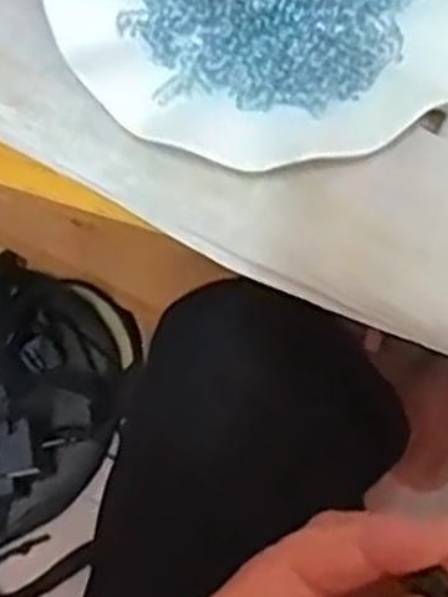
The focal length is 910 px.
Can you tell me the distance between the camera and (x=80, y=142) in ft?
1.228

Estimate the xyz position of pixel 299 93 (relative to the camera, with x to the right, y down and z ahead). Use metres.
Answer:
(0.030, -0.081, 0.358)

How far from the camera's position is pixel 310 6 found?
1.163 feet

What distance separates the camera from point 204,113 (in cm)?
36.2

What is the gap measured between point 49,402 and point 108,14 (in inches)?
21.26

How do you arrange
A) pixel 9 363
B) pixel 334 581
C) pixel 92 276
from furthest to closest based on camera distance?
pixel 9 363 → pixel 92 276 → pixel 334 581

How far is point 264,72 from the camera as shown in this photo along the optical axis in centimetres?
36.1

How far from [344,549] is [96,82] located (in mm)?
208

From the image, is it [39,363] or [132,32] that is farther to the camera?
[39,363]

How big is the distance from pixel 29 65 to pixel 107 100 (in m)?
0.054

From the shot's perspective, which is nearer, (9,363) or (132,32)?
(132,32)

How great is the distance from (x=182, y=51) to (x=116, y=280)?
1.270ft

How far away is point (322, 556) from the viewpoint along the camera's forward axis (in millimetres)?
253

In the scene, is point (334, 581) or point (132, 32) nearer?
point (334, 581)

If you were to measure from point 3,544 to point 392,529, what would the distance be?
66.8cm

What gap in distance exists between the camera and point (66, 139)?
1.232ft

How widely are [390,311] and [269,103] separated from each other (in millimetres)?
96

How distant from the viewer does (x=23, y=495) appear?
0.855 metres

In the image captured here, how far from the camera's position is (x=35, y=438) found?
32.01 inches

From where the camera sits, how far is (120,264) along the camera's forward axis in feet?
2.426

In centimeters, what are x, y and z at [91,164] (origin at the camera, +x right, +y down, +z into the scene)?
(-5.3, -5.4, 37.2)

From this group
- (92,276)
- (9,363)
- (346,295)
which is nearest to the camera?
(346,295)

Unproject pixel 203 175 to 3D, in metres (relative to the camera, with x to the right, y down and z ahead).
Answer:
(-0.008, -0.049, 0.363)
